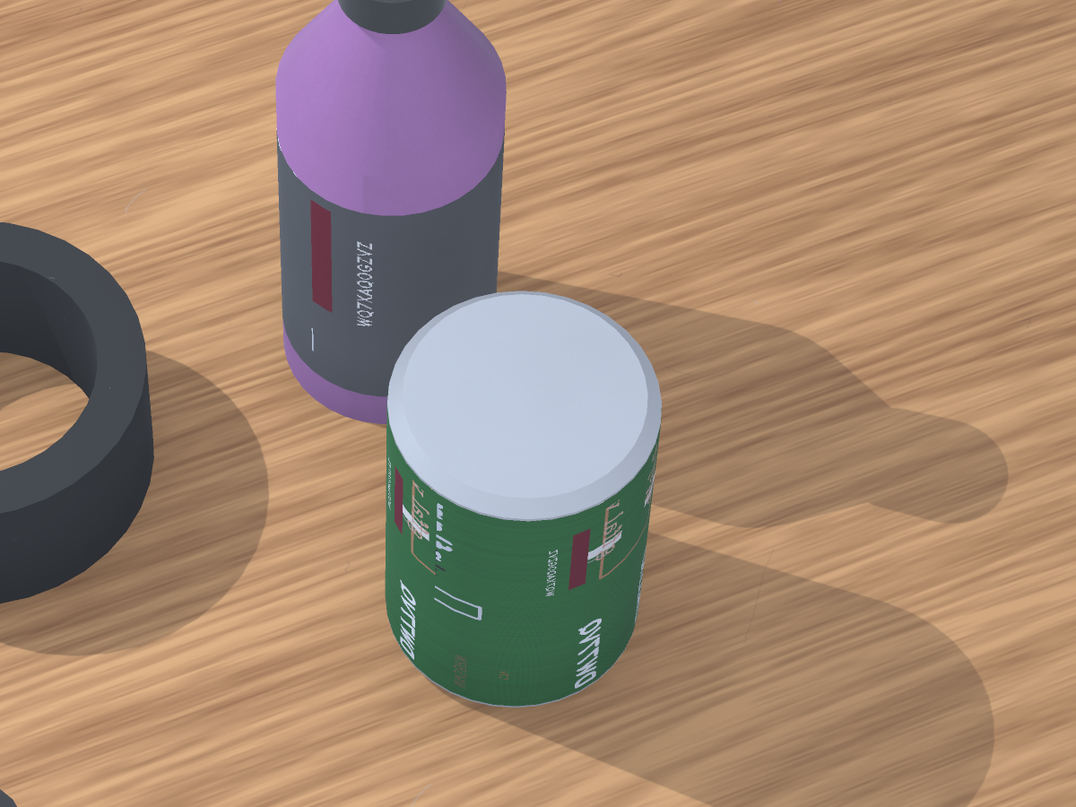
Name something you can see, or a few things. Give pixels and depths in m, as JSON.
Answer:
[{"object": "can", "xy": [518, 496], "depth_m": 0.976}]

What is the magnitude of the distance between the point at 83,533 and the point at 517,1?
10.00 inches

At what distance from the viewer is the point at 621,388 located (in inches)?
39.21

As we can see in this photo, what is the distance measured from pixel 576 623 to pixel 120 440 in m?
0.142

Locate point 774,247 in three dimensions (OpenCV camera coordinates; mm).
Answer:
(74, -49, 1161)

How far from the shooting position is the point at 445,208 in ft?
3.394

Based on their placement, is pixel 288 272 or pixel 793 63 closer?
pixel 288 272

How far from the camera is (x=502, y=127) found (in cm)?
103.8

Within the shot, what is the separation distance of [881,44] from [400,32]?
264 mm

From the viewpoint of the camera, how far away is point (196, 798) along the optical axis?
1.045 m

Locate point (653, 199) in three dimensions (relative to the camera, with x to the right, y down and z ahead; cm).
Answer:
(3.6, -6.4, 116.9)

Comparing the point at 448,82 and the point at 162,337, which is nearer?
the point at 448,82

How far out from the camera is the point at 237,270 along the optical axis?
1148 millimetres

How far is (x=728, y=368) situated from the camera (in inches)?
44.66

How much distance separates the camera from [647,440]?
99.0 centimetres

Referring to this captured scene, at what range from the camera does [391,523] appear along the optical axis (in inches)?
40.46

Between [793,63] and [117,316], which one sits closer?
[117,316]

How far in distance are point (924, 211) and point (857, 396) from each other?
2.97 inches
